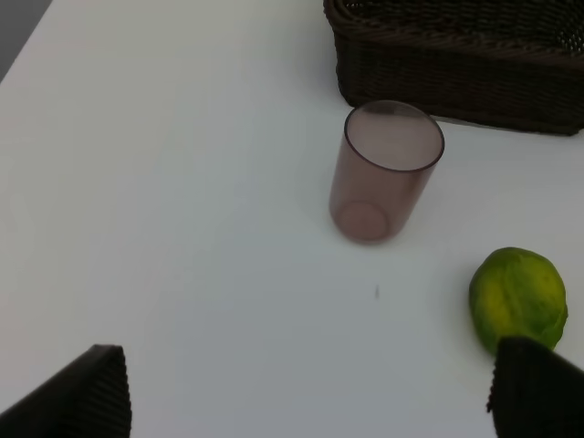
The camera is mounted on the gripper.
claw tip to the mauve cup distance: 246 mm
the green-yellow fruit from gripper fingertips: 275 mm
